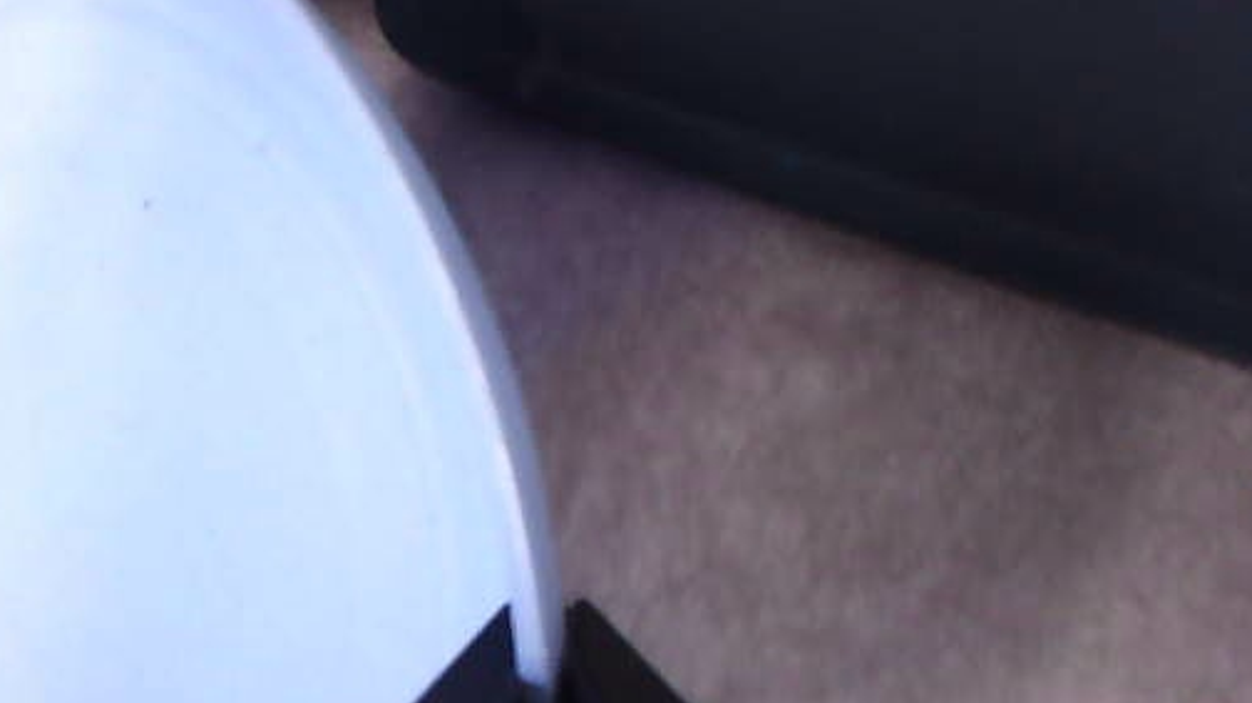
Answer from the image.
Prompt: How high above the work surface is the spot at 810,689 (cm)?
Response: about 0.0 centimeters

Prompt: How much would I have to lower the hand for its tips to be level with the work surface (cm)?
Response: about 12.7 centimeters

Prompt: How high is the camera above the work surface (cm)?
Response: about 24.2 centimeters

